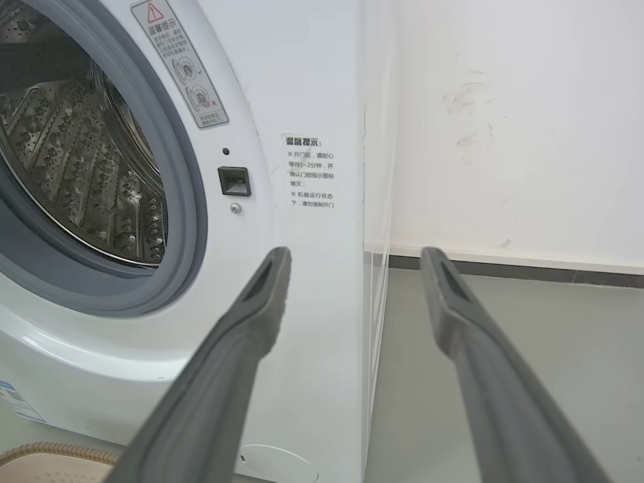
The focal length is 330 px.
I want to know how far the surface at [512, 61] is from the camera. (in centimetres) Return JSON. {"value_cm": 62.8}
what is distance of the surface at [347, 312] to the camera
(in centimetres) Return JSON. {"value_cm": 26.5}
How far is the surface at [432, 65] from me, looking through this camera? (in centimetres) Return JSON. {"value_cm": 67.6}
Is the surface at [585, 208] nearer the camera than the surface at [620, 29] is? Return JSON. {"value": false}
In this image, is the surface at [507, 41] over 100 centimetres away from the camera? Return JSON. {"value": false}
Find the depth of the surface at [203, 143]. (in centimetres) Return JSON. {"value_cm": 24.1}
In three-dimensional space, how far apart are the surface at [585, 208] and the surface at [203, 143]? (in centimetres) Return JSON. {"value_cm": 85.0}
